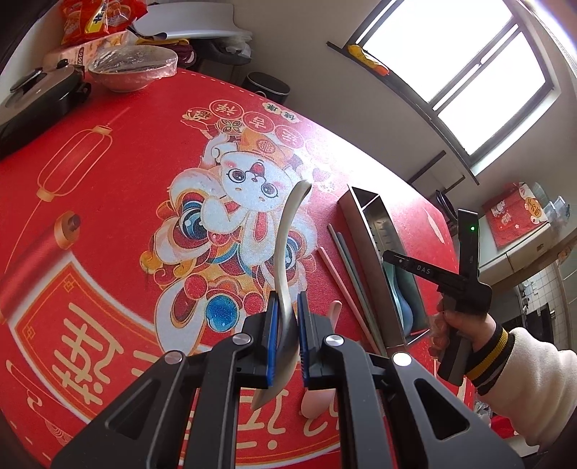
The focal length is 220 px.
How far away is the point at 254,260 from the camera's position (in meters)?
0.258

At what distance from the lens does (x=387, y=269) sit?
34.6cm

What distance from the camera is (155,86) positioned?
12.77 inches

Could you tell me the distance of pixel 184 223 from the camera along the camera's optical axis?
236 mm

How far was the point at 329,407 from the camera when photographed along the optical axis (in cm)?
20.4

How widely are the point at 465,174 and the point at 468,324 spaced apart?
5.647 ft

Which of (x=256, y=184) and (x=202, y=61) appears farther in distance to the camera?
(x=202, y=61)

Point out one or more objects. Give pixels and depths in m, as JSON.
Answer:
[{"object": "white spoon", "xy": [281, 241], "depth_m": 0.138}]

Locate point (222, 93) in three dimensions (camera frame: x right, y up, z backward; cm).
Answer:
(-14.5, 33.1, -41.0)

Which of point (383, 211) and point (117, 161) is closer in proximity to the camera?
point (117, 161)

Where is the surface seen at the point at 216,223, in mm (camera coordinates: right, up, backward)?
(-83, 20, -257)

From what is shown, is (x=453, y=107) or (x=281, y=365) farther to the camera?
(x=453, y=107)

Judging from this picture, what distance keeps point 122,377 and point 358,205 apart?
387mm

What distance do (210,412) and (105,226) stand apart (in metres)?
0.237

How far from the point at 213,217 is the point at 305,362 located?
0.222 m

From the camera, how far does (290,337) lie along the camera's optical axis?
0.334ft

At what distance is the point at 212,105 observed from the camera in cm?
37.1

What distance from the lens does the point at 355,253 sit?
35.0cm
